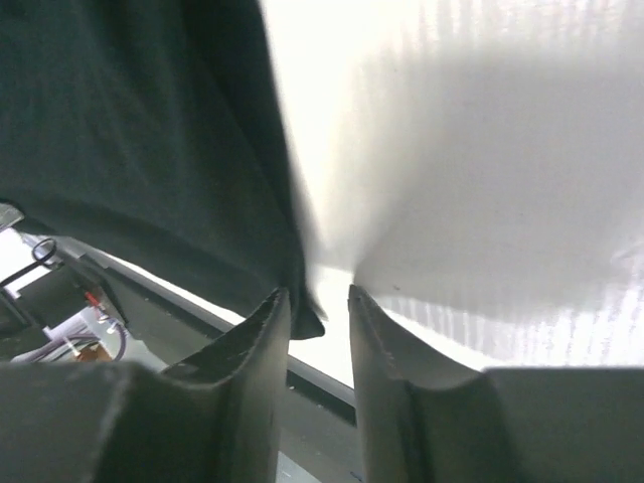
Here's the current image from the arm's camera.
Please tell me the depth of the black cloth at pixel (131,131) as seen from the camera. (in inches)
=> roughly 6.6 inches
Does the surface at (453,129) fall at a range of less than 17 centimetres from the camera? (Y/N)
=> Y
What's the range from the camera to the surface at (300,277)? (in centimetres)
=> roughly 16.9 centimetres
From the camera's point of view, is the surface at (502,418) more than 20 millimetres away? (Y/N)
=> Y
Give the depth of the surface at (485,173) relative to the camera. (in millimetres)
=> roughly 97 millimetres
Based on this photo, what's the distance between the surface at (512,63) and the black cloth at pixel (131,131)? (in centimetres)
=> roughly 15.0 centimetres
